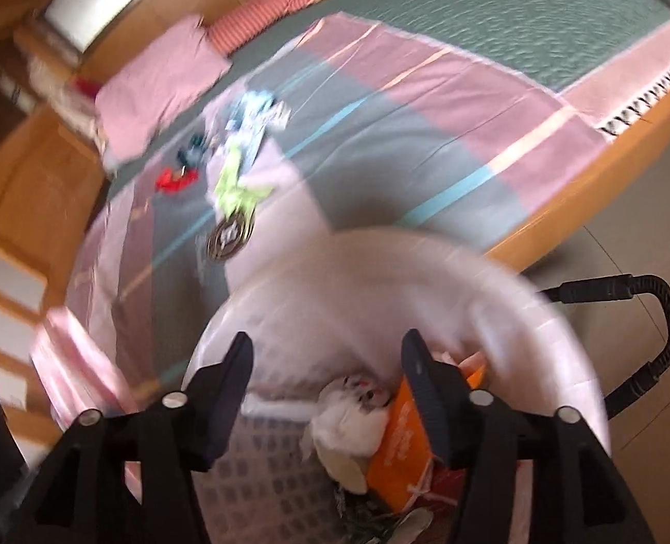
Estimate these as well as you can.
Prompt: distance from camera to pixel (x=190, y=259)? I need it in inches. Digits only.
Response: 16

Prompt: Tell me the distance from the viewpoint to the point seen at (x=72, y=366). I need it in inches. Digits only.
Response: 5

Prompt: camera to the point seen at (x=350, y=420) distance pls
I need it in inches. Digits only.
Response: 9

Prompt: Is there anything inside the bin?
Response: Yes, there is.

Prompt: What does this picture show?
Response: A gripper is held over a whitish bin with some rubbish in it, next to a bed with a striped, multicoloured cover and a few small items lying on it.

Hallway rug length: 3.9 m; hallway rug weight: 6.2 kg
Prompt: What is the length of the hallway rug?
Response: 3.9 m

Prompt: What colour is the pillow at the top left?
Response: Pink

